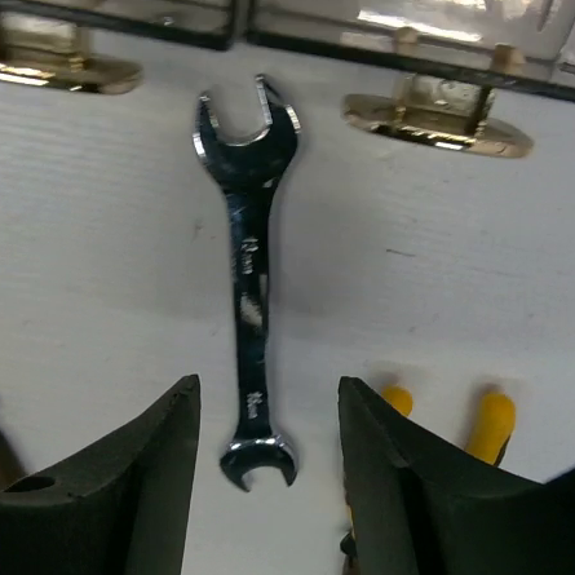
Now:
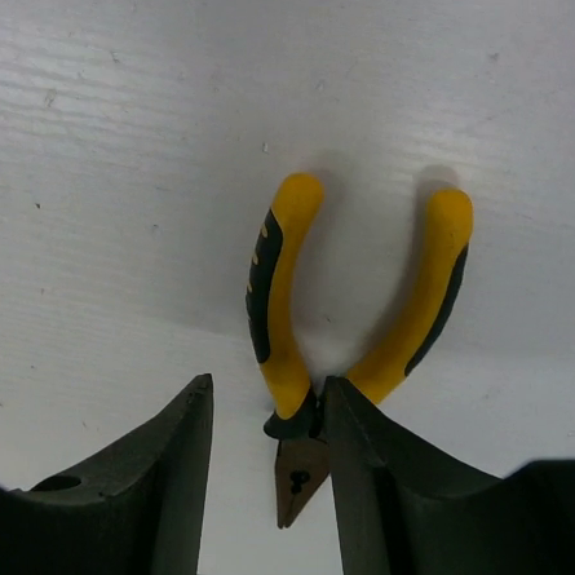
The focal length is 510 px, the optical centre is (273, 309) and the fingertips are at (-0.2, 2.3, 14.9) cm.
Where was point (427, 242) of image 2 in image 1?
[480, 427]
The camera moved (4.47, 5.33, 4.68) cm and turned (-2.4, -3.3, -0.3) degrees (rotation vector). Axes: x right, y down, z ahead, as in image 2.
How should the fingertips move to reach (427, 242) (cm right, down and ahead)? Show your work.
Match in image 1: (480, 427)
Lens distortion: small
With the camera's turn undone = (480, 427) rotated by (2.4, 3.3, 0.3) degrees = (512, 409)
Parallax in y = 409 - 242 = 167 px
Pixels from centre = 409 - 309 = 100 px
Depth = (focal length * move down - pixels from centre * move ahead) / parallax = (510 * 5.33 - 100 * 4.68) / 167 = (2718.3 - 468) / 167 = 2250.3 / 167 = 13.5 cm
Right of the camera = (x - centre x) * depth / focal length = (427 - 273) * 13.5 / 510 = 4.1 cm
Down from the camera = (y - centre y) * depth / focal length = (242 - 309) * 13.5 / 510 = -1.8 cm
Offset = (right, down, depth) - fingertips = (4.1, -1.8, 13.5) - (-0.2, 2.3, 14.9) = (4.3, -4.1, -1.4) cm
Is that point where the fingertips would close? no
